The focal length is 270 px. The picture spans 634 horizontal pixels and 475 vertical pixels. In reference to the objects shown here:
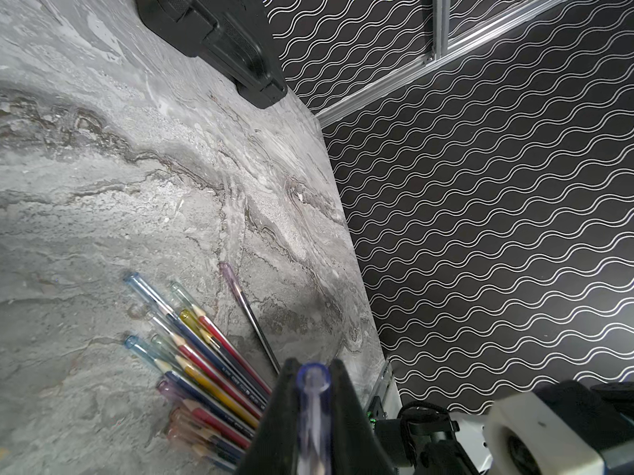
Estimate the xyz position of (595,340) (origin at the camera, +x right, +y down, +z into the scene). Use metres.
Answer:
(0.599, 0.206, 0.582)

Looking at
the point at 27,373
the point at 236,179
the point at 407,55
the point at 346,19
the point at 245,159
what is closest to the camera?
the point at 27,373

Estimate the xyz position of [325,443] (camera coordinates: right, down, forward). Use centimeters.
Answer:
(0.2, 5.2, 7.5)

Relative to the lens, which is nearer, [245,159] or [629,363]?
[245,159]

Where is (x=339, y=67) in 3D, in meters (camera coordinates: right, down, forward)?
(0.063, -0.445, 0.722)

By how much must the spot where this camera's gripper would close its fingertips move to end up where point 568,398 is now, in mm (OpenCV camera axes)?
(135, 34, 49)

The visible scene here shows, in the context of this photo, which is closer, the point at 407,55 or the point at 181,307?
the point at 181,307

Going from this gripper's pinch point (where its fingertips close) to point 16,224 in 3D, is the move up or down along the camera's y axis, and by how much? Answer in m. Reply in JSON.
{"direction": "up", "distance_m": 0.053}

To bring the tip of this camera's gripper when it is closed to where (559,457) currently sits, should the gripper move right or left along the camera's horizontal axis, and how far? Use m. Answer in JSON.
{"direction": "right", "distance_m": 0.107}

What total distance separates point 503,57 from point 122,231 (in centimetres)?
93.3

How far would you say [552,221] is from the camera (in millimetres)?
622

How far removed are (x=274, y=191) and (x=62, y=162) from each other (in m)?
0.282

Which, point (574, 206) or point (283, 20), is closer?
point (283, 20)

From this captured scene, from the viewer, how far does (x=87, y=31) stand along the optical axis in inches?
8.51

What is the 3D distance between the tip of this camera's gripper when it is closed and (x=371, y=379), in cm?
56.8

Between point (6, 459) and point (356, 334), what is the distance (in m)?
0.528

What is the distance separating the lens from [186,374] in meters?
0.216

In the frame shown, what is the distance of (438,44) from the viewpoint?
69.7 cm

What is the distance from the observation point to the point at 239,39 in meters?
0.352

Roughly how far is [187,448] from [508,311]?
2.350 feet

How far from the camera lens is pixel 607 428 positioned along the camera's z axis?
0.422ft

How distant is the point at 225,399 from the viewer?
0.792 feet

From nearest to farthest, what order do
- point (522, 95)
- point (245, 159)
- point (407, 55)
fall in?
point (245, 159), point (522, 95), point (407, 55)

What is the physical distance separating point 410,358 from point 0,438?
0.774 meters

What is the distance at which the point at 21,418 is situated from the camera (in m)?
0.134

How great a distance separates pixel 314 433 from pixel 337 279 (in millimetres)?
516

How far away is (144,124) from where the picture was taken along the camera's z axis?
0.244 metres
